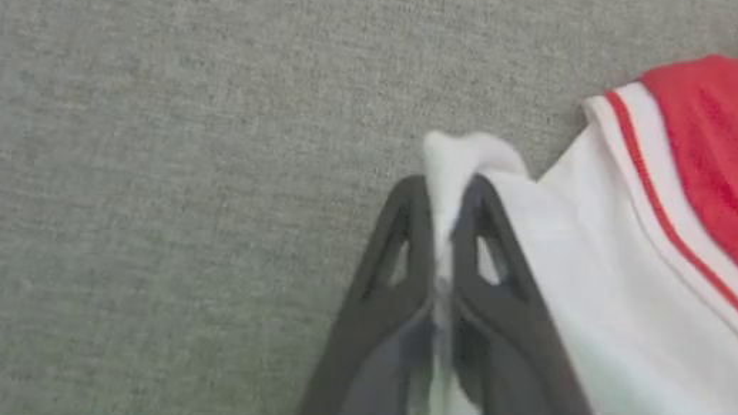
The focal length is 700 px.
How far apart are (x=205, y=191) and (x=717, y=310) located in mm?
110

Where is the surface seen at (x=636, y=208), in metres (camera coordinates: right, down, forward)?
(0.060, 0.000, 0.154)

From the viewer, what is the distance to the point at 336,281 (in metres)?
0.144

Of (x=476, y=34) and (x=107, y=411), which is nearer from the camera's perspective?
(x=107, y=411)

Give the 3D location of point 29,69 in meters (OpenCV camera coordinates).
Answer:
(-0.071, -0.029, 0.147)

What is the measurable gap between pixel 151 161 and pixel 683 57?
0.138 metres

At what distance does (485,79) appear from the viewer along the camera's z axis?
16.6 centimetres

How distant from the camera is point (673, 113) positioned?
0.539 feet

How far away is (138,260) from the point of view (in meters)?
0.139

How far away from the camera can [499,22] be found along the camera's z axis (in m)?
0.172

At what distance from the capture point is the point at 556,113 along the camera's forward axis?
0.545ft

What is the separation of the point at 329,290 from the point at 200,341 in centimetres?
2.6

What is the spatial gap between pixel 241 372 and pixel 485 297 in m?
0.071

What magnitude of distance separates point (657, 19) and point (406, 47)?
0.243 ft

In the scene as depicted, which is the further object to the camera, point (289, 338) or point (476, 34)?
point (476, 34)

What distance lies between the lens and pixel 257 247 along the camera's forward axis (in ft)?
0.471

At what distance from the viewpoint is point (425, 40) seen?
0.166 m

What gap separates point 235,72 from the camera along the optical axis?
0.506 ft

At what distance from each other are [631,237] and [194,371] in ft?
0.313

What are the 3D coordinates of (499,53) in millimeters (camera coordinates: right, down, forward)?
(32, -39, 169)
